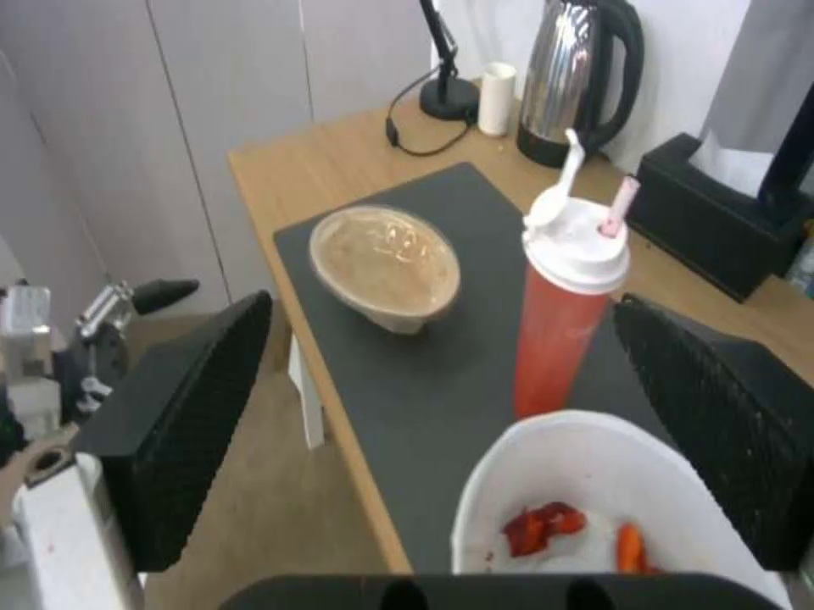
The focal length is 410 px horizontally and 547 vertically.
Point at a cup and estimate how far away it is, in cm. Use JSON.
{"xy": [498, 74], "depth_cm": 85.3}
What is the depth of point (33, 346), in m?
0.308
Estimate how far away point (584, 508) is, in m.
0.399
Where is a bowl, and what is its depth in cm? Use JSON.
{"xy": [380, 257], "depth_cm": 58.4}
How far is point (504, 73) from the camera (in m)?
0.850
